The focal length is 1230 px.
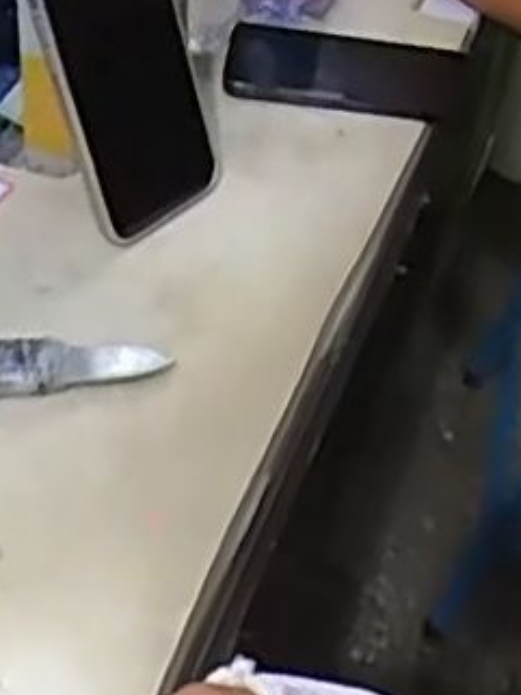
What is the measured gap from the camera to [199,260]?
0.59m

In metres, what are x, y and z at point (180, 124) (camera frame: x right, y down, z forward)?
(-0.040, -0.113, 0.615)

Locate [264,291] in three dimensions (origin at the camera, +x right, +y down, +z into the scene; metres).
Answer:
(0.002, -0.027, 0.595)

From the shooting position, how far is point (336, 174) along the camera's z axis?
0.65 meters

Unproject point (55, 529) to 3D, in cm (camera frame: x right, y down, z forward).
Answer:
(-8.0, 7.0, 47.9)

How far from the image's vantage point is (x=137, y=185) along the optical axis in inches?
23.51

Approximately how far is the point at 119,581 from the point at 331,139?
0.997ft

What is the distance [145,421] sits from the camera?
523 millimetres

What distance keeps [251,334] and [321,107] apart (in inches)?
7.07

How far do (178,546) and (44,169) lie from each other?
25.6 centimetres

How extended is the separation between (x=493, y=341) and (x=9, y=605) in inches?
44.55

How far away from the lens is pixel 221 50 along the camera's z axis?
0.74 metres

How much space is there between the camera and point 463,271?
5.193 feet

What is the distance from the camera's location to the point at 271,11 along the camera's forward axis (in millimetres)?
758

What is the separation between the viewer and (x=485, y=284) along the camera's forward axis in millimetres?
1602

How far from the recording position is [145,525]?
1.586 feet

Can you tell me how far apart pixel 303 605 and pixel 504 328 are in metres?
0.43
